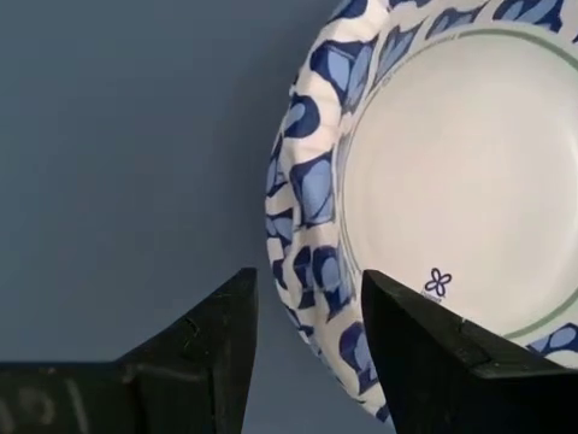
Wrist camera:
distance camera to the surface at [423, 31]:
13.6cm.
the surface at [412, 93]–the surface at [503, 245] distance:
7.8cm.
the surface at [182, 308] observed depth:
17.8cm.
